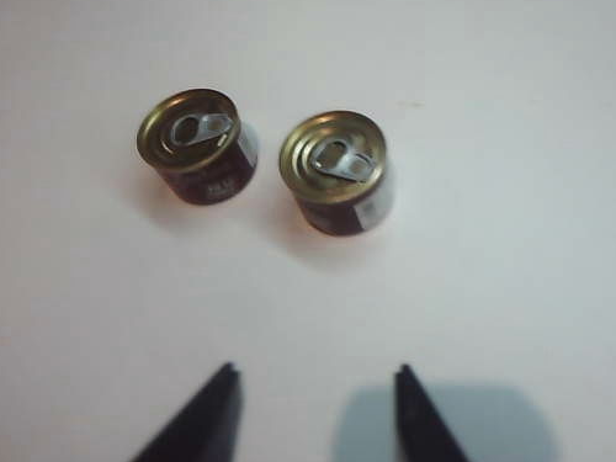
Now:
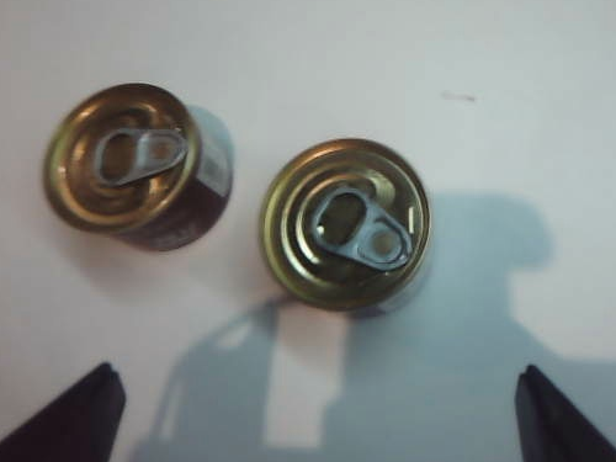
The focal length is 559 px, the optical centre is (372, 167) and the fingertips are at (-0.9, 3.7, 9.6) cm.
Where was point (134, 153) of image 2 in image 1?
[197, 127]
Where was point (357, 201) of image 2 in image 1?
[342, 146]
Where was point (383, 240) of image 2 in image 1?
[357, 165]
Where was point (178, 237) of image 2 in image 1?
[221, 188]
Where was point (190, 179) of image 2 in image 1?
[233, 141]
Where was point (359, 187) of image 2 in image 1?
[344, 139]
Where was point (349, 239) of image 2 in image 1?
[335, 165]
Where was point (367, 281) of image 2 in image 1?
[346, 188]
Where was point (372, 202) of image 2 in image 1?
[351, 146]
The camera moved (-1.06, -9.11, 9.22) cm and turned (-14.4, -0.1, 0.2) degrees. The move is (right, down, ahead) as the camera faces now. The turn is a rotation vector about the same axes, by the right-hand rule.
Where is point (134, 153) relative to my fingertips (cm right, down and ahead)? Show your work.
Same point in image 1: (197, 127)
Lens distortion: small
Without the rotation = (197, 127) rotated by (14.4, 0.1, -0.2) degrees = (189, -19)
Parallax in y = -19 - 153 = -172 px
Pixels from centre = -19 - 167 = -186 px
Depth = (focal length * move down - pixels from centre * move ahead) / parallax = (559 * (-9.11) - (-186) * 9.22) / (-172) = (-5092.49 - (-1714.92)) / (-172) = -3377.57 / (-172) = 19.6 cm
Right of the camera = (x - centre x) * depth / focal length = (134 - 372) * 19.6 / 559 = -8.3 cm
Down from the camera = (y - centre y) * depth / focal length = (153 - 167) * 19.6 / 559 = -0.5 cm
From the fingertips = (right, down, depth) - fingertips = (-8.3, -0.5, 19.6) - (-0.9, 3.7, 9.6) = (-7.4, -4.2, 10.0) cm
Is that point where the fingertips would close? no
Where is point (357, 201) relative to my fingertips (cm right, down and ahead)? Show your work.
Same point in image 1: (342, 146)
Lens distortion: small
Without the rotation = (342, 146) rotated by (14.4, 0.1, -0.2) degrees = (341, 1)
Parallax in y = 1 - 201 = -200 px
Pixels from centre = 1 - 167 = -166 px
Depth = (focal length * move down - pixels from centre * move ahead) / parallax = (559 * (-9.11) - (-166) * 9.22) / (-200) = (-5092.49 - (-1530.52)) / (-200) = -3561.97 / (-200) = 17.8 cm
Right of the camera = (x - centre x) * depth / focal length = (357 - 372) * 17.8 / 559 = -0.5 cm
Down from the camera = (y - centre y) * depth / focal length = (201 - 167) * 17.8 / 559 = 1.1 cm
From the fingertips = (right, down, depth) - fingertips = (-0.5, 1.1, 17.8) - (-0.9, 3.7, 9.6) = (0.4, -2.6, 8.2) cm
Is that point where the fingertips would close? no
